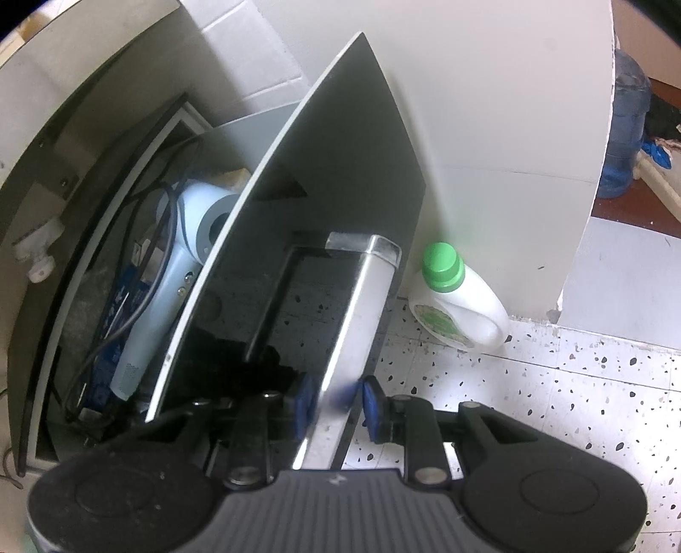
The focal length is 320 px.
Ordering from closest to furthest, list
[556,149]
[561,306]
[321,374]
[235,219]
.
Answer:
[235,219] < [321,374] < [556,149] < [561,306]

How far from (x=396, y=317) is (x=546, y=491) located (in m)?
0.656

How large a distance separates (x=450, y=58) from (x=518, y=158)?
120 millimetres

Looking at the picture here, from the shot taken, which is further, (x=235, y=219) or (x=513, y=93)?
(x=513, y=93)

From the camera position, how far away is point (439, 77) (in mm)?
200

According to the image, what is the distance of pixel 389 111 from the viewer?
0.631 ft

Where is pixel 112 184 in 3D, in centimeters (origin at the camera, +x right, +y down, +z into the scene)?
(-22.8, -12.3, 24.0)

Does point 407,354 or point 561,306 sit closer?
point 561,306

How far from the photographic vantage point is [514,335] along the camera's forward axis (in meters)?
0.566

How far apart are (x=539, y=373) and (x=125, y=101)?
0.838 meters

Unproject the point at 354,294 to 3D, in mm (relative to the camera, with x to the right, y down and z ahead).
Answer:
(6, -5, 130)

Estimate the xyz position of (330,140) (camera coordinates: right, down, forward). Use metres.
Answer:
(-0.005, -0.082, 0.141)

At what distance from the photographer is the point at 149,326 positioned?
0.260 meters

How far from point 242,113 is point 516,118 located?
0.293 metres

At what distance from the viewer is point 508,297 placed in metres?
0.513

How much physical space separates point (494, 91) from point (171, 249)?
0.308 meters

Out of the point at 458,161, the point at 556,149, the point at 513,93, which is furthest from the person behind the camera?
the point at 458,161

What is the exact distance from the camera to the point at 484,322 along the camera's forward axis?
18.68 inches

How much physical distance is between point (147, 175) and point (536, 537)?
37.4 centimetres

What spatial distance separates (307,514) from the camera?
0.045m

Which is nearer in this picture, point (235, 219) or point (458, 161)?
point (235, 219)

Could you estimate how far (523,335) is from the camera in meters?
0.557

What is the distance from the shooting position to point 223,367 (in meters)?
0.105
